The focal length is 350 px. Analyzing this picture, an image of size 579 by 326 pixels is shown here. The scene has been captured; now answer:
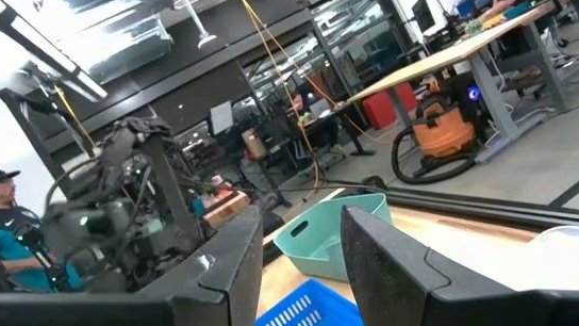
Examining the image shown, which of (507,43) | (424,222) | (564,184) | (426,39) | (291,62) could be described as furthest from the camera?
(291,62)

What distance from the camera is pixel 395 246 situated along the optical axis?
0.254ft

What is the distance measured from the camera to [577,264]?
1.128 feet

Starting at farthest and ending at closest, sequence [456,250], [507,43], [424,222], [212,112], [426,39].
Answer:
[212,112] → [426,39] → [507,43] → [424,222] → [456,250]

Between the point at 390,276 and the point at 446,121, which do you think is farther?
the point at 446,121

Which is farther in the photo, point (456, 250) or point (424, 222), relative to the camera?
point (424, 222)

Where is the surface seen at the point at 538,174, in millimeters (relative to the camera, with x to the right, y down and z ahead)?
(1511, 68, 2150)

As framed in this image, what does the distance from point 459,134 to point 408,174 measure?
548 mm

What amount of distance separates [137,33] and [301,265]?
13.643 ft

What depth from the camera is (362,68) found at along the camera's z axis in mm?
4962

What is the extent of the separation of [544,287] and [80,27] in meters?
4.000

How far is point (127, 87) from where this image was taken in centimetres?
433.0

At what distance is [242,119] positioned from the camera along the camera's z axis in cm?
453.9

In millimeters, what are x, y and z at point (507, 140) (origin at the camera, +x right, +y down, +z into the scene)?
(1675, -176, 2720)

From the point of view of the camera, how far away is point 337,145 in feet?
16.192

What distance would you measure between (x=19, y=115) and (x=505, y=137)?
330.1cm

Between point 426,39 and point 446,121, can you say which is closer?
point 446,121

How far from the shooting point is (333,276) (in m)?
0.543

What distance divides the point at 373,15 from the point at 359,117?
1459 millimetres

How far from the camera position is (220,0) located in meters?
4.584

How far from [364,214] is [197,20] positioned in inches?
189.36

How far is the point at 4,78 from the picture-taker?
301.7 cm

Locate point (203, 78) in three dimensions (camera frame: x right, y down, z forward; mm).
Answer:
(-1128, -1111, 4528)
